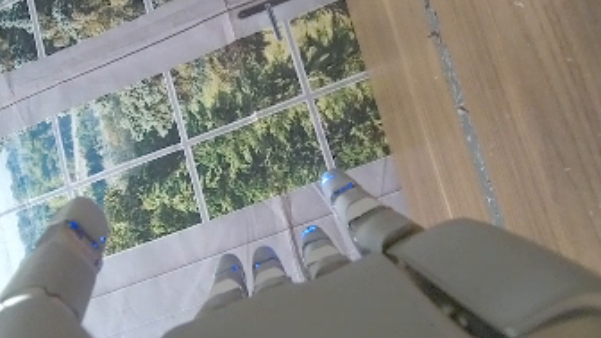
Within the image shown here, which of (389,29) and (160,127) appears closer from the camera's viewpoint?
(389,29)

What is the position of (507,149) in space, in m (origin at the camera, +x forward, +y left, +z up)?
(0.275, -0.130, 0.011)

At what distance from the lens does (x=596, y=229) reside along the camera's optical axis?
212 mm

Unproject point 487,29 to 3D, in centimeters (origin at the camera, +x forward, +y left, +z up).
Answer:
(26.5, -11.2, 7.7)

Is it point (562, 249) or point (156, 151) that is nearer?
point (562, 249)

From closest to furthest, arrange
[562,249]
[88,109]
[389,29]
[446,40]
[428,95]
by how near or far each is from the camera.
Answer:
1. [562,249]
2. [446,40]
3. [428,95]
4. [389,29]
5. [88,109]

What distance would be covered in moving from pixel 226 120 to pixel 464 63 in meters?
0.379

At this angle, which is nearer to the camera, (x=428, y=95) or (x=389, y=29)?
(x=428, y=95)

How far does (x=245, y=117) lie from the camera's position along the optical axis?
60.5 centimetres

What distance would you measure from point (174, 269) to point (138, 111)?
23.3 centimetres

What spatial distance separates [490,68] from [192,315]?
0.469 metres

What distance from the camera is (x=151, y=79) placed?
24.42 inches

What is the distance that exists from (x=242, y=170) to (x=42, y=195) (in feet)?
1.063

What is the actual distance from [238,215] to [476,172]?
344mm

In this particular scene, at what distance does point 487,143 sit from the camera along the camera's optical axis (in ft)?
0.985

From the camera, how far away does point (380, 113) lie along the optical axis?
58.9cm

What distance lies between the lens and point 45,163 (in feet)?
1.976

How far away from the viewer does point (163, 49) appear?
62.8cm

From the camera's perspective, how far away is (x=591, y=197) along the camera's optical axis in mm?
210

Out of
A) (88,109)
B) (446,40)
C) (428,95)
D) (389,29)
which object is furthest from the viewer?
(88,109)

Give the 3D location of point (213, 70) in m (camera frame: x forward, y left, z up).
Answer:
(0.618, 0.138, 0.138)

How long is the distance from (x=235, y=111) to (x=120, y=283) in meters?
0.293

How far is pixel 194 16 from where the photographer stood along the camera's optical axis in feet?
2.080
